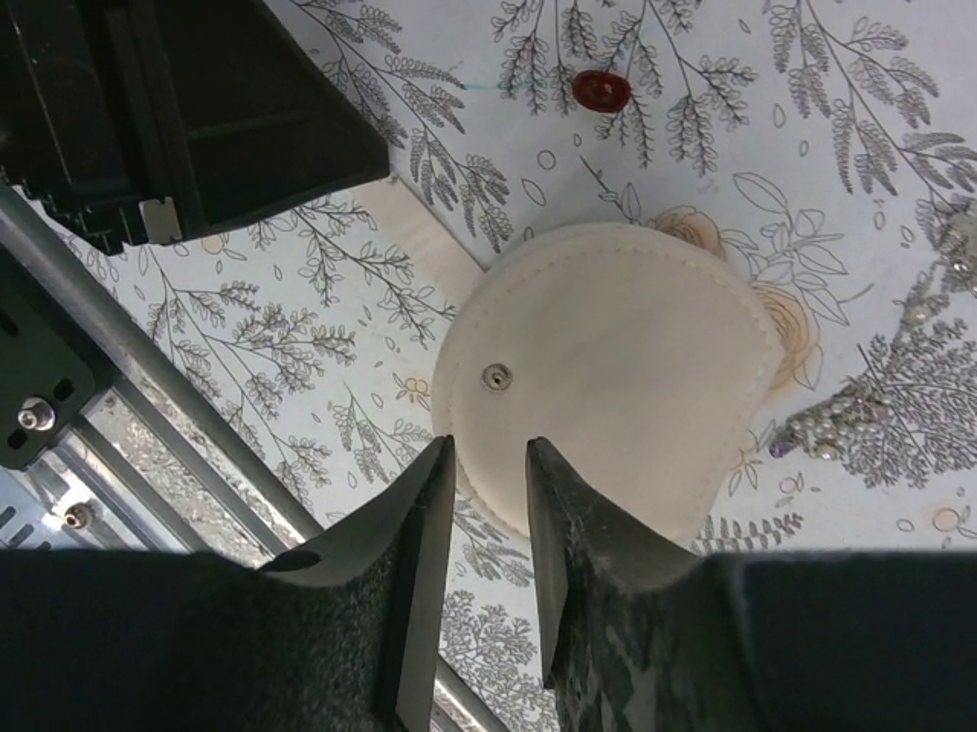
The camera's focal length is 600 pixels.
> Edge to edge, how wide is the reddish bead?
1.2 centimetres
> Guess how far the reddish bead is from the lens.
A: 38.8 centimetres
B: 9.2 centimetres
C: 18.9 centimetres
C
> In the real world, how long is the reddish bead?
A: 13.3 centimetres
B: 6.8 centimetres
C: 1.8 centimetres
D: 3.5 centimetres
C
